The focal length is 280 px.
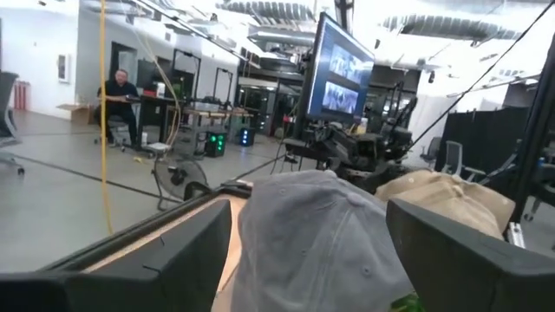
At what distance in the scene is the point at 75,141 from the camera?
4731 millimetres

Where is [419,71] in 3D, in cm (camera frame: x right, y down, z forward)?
(271.4, -170.7, 543.7)

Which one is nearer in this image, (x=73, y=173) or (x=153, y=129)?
(x=73, y=173)

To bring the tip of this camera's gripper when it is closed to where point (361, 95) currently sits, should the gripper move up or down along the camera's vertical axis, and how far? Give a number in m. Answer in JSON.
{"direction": "up", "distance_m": 0.408}

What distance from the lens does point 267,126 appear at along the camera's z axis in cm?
643.2

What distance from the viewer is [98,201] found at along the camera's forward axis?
269.6cm

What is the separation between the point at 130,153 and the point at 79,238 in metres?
2.995

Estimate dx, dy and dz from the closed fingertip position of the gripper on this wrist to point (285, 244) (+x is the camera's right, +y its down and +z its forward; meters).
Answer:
(-0.005, 0.055, 0.133)

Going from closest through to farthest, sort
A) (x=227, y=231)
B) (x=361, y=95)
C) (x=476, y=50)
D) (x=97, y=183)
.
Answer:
(x=227, y=231), (x=361, y=95), (x=97, y=183), (x=476, y=50)

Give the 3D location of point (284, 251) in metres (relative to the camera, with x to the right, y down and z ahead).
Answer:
(0.004, 0.079, 0.240)

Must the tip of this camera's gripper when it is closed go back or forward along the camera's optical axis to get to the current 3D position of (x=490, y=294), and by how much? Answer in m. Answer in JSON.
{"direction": "back", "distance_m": 0.050}

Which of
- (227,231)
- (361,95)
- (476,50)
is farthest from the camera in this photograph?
(476,50)

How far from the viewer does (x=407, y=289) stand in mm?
214

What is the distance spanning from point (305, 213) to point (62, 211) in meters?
2.859

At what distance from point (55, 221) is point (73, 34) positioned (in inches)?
179.90

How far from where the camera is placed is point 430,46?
536.5 cm

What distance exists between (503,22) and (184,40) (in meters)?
5.691

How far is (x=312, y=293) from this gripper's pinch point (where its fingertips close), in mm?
140

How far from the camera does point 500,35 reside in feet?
14.563

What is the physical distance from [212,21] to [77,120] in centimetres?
334.3

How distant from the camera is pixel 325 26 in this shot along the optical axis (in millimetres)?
1159

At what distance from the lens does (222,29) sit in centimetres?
588.4

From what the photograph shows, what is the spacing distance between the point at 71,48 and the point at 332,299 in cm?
670.0

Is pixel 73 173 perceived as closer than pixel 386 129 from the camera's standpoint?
No

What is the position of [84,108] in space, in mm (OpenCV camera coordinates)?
(-3859, -996, 5504)

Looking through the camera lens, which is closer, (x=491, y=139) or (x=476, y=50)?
(x=491, y=139)

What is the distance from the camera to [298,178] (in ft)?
0.978
